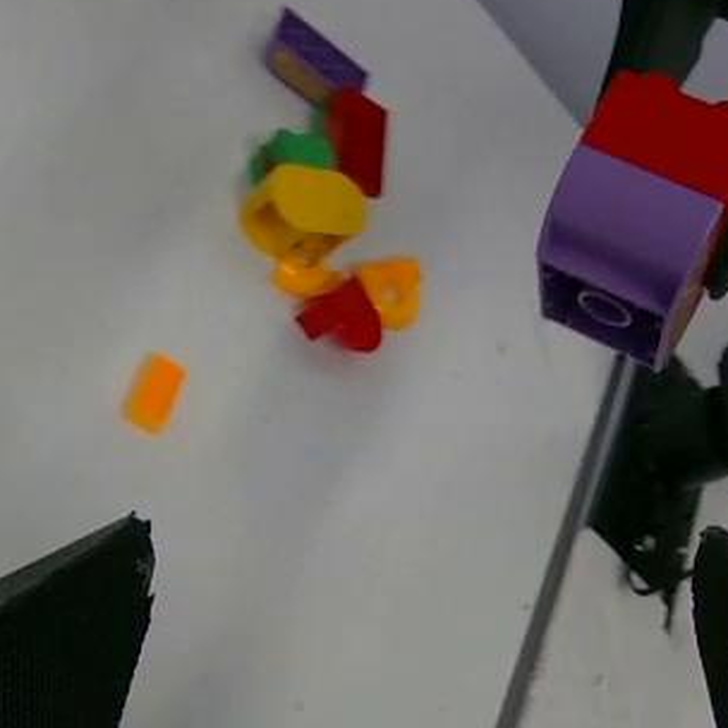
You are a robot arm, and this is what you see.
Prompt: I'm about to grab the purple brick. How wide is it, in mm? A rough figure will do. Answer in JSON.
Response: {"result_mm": 33}

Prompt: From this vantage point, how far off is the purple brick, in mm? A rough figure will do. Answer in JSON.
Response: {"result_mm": 183}

